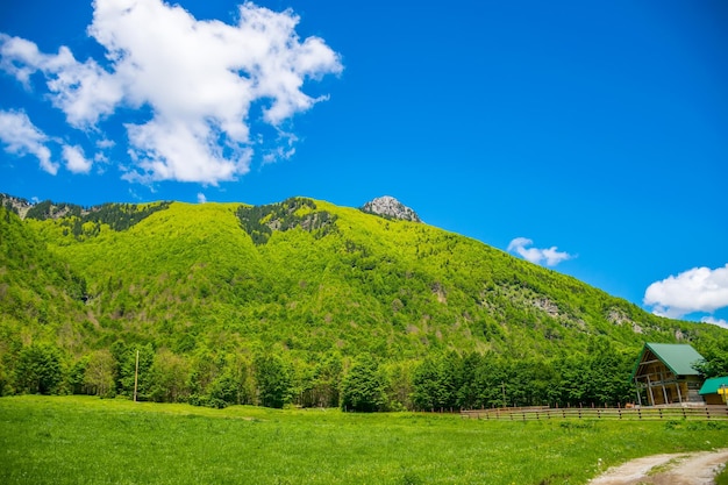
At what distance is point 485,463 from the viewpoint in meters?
26.8

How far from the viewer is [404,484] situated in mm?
21578

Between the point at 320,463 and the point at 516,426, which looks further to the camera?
the point at 516,426

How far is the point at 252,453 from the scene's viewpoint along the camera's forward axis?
1291 inches

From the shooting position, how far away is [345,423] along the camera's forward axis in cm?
6550

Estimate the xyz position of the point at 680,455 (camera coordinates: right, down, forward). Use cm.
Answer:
(1919, 1289, 2889)

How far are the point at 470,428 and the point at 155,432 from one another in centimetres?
3519

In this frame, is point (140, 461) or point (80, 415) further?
point (80, 415)

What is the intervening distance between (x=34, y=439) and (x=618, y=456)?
36.4 meters

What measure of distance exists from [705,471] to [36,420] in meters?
45.6

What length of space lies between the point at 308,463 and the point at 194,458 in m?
7.05

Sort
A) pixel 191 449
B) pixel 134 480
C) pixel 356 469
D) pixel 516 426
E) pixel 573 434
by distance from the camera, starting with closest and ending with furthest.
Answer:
pixel 134 480 → pixel 356 469 → pixel 191 449 → pixel 573 434 → pixel 516 426

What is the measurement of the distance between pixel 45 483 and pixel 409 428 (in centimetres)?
4352

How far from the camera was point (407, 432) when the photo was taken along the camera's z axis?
51969 mm

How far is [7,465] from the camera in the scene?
2280cm

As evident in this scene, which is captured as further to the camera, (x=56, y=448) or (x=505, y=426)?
(x=505, y=426)

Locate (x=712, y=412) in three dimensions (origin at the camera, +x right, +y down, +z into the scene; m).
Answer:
(37.59, 18.33, 51.50)

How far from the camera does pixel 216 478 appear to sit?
23594 millimetres

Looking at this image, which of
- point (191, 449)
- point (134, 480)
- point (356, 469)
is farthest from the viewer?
point (191, 449)

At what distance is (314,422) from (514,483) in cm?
4878

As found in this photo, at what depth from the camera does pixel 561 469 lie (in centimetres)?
2336

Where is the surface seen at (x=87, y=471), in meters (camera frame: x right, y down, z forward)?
(-13.48, 11.18, 23.28)

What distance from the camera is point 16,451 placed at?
26047mm
